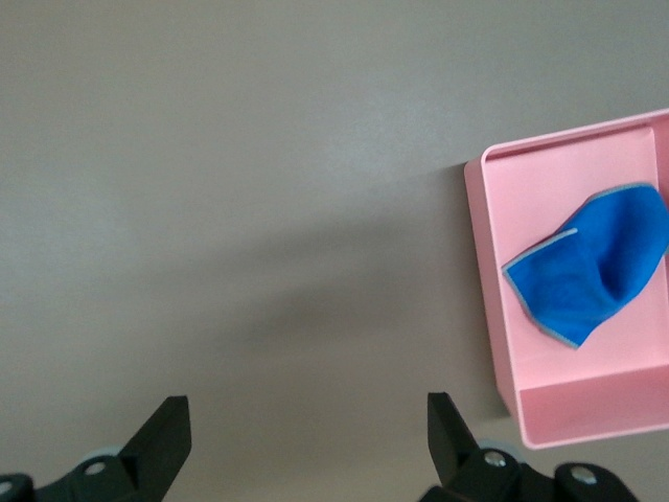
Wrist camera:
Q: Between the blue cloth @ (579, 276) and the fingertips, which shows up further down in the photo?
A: the fingertips
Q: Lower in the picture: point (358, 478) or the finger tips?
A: point (358, 478)
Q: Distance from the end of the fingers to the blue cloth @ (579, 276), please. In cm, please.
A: 41.3 centimeters
